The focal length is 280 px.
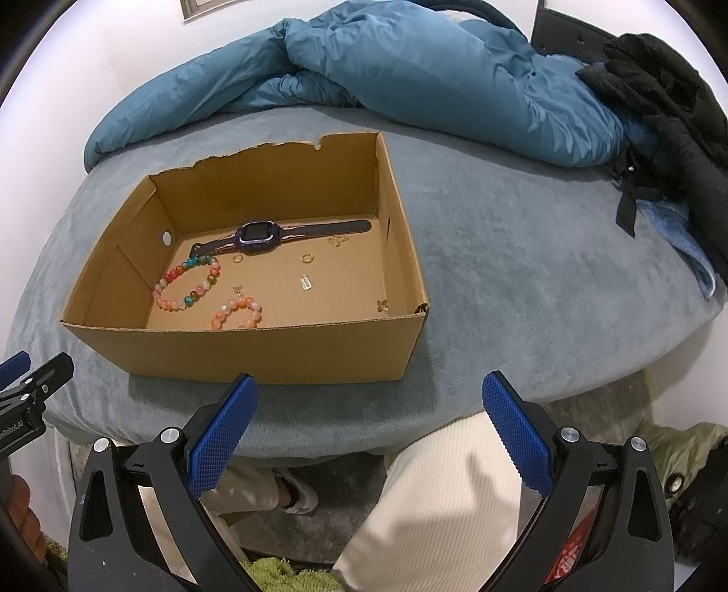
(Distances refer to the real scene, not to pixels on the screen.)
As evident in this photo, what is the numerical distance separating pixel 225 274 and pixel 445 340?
244 millimetres

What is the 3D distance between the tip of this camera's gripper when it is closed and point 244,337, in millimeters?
74

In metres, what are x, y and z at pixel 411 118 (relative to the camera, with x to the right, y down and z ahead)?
(0.071, -0.334, 0.430)

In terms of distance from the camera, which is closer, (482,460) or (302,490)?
(482,460)

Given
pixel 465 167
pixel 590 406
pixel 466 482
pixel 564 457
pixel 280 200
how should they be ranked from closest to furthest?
pixel 564 457
pixel 466 482
pixel 280 200
pixel 465 167
pixel 590 406

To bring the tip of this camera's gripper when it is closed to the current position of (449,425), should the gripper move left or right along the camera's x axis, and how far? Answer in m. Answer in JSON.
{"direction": "right", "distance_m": 0.064}

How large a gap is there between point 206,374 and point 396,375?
155 mm

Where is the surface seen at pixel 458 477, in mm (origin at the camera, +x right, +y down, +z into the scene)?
(69, 142, 183)

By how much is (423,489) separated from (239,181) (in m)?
0.36

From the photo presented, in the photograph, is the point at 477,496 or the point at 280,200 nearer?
the point at 477,496

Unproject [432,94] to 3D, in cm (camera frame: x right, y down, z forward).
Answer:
(9.7, -33.2, 35.5)

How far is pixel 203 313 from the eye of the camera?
25.7 centimetres

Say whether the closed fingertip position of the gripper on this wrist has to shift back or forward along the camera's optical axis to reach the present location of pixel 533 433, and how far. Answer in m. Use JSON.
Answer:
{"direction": "back", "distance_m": 0.063}

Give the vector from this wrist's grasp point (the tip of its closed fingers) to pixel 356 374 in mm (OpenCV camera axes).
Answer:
(-13, 17, 68)

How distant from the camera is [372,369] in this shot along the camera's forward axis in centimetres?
19.1

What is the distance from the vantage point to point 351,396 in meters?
0.22

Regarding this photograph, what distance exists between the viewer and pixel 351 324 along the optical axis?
0.13 meters

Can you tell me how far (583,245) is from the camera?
0.31 meters

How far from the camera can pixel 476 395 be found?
217mm

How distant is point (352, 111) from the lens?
52.5 centimetres

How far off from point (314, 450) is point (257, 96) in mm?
770

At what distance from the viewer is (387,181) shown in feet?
0.70

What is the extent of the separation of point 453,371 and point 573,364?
0.459 feet

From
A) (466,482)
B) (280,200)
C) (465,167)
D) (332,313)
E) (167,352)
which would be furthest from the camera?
(465,167)

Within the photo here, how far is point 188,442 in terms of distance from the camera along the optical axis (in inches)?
2.36

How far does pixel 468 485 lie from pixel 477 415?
0.202 ft

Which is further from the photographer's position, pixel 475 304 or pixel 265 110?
pixel 265 110
